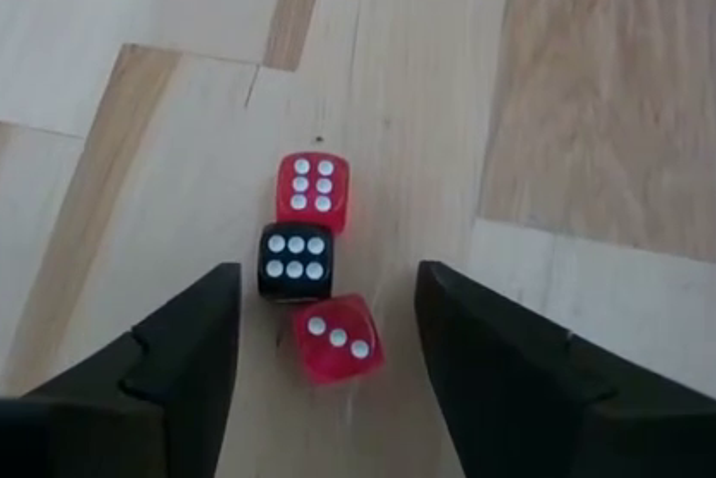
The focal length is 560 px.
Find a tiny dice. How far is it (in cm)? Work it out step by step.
Pixel: (297, 245)
Opposite edges: (295, 222), (295, 301)
Span in the image = 301 - 222 = 79 px
Real span ~ 1.5 cm
Distance = focal length * real span / span in the image = 560 * 1.5 / 79 = 10.6 cm
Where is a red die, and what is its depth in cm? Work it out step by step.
Pixel: (339, 344)
Opposite edges: (326, 301), (348, 377)
Span in the image = sqrt((348 - 326)**2 + (377 - 301)**2) = 79 px
Real span ~ 1.4 cm
Distance = focal length * real span / span in the image = 560 * 1.4 / 79 = 9.9 cm
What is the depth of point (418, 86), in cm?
12.5
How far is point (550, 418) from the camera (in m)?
0.06
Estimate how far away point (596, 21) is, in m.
0.12
